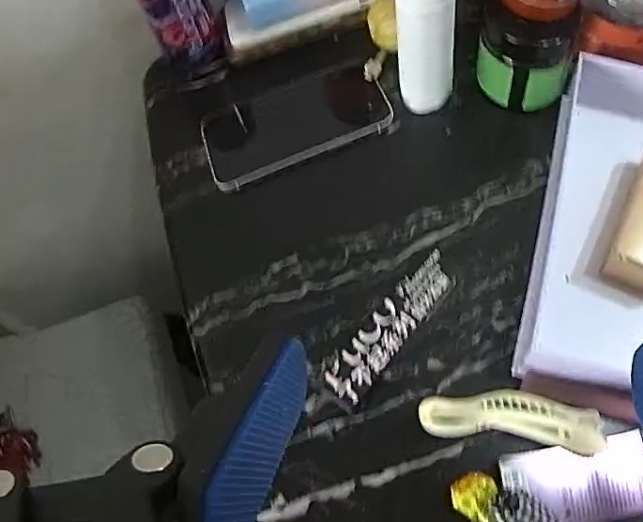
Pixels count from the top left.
[INFO] 3D distance between point (x=439, y=182) and the cream clip at (x=513, y=414): 6.9 inches
[INFO] the cream clip at (x=513, y=414) distance from lens: 12.3 inches
[INFO] Euclidean distance point (x=572, y=7) to point (x=265, y=383): 13.9 inches
[INFO] 3D dist point (x=508, y=497) to point (x=300, y=262): 8.0 inches
[INFO] closer: point (x=7, y=425) or point (x=300, y=262): Point (x=300, y=262)
[INFO] range to point (x=508, y=497): 11.4 inches
[INFO] closest between point (x=439, y=182) and point (x=265, y=383): Point (x=265, y=383)
